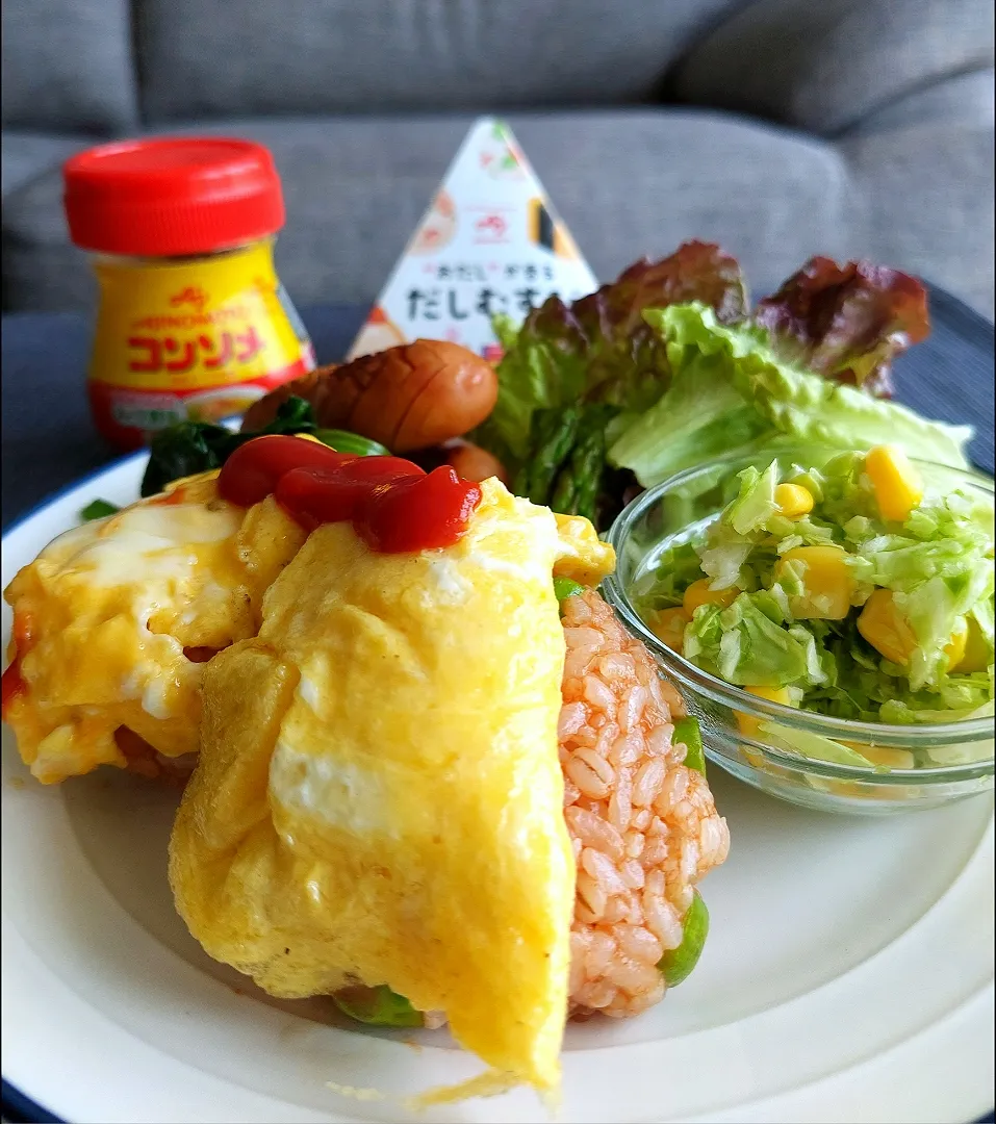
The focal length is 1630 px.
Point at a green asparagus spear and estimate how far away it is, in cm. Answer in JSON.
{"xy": [588, 473], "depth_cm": 36.8}
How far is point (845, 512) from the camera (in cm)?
33.0
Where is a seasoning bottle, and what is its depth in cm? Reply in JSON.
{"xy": [183, 281], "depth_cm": 40.5}
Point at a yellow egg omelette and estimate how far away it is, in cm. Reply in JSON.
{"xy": [399, 782], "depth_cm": 24.9}
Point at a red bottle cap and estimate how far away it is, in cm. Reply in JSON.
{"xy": [171, 196], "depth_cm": 38.8}
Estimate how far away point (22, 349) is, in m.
0.52
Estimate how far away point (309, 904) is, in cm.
25.5
